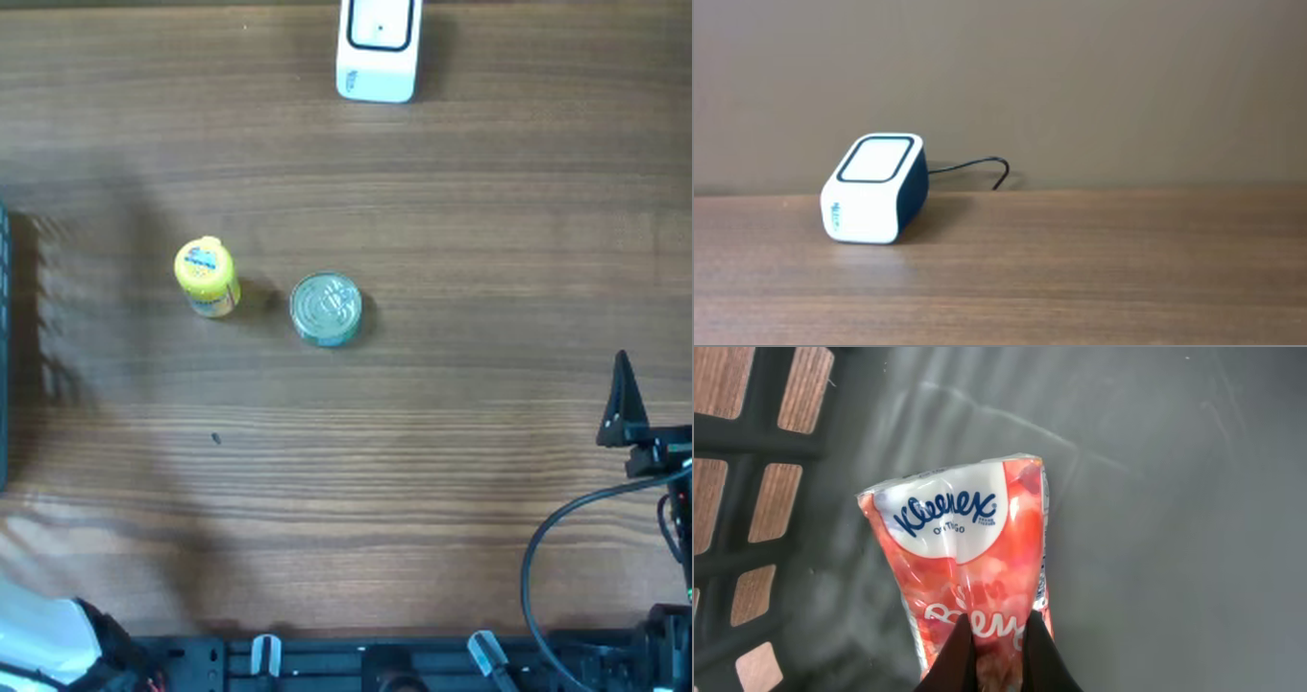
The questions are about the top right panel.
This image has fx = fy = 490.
### Tell me: the spot at pixel (1061, 315) or the spot at pixel (1041, 259), which is nearer the camera? Answer in JSON.
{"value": "spot at pixel (1061, 315)"}

### Tell me: the spot at pixel (939, 291) or the scanner @ (876, 188), which is nearer the camera? Answer in JSON.
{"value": "spot at pixel (939, 291)"}

### Tell me: the spot at pixel (1194, 54) or the spot at pixel (847, 80), which is nearer the camera? Answer in JSON.
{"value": "spot at pixel (1194, 54)"}

### dist the scanner @ (876, 188) to the spot at pixel (1207, 117), in millimeters? Answer in JSON.
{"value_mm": 396}

